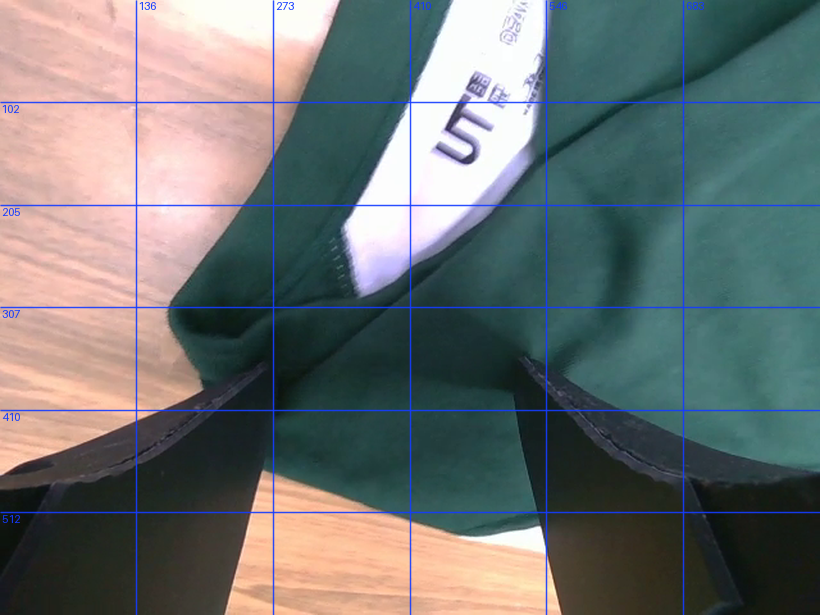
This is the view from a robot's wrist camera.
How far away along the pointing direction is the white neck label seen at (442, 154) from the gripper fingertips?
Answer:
~3 cm
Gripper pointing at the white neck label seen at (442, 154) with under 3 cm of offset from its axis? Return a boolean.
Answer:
false
